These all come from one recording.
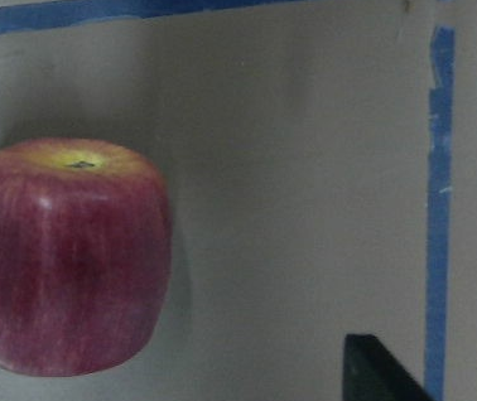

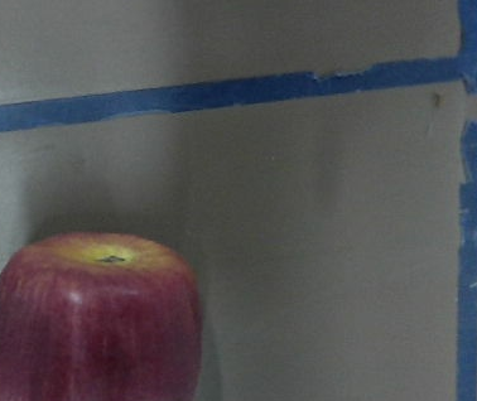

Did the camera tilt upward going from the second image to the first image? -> no
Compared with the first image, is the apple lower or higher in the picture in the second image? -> lower
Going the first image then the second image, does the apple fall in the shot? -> yes
